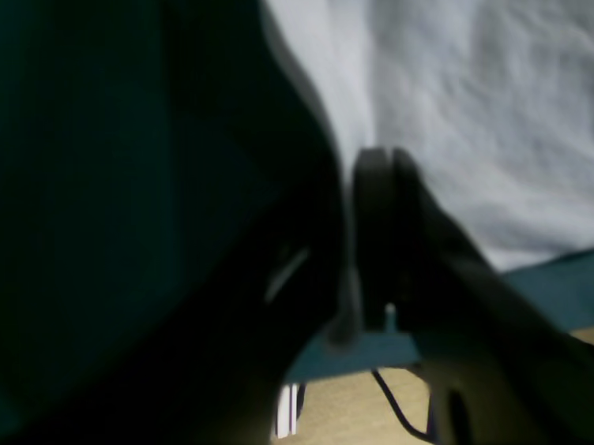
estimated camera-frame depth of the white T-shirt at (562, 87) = 5.8 inches
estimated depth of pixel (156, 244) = 4.3 inches
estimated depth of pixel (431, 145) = 5.2 inches
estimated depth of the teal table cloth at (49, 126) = 4.0 inches
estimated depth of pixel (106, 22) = 4.1 inches
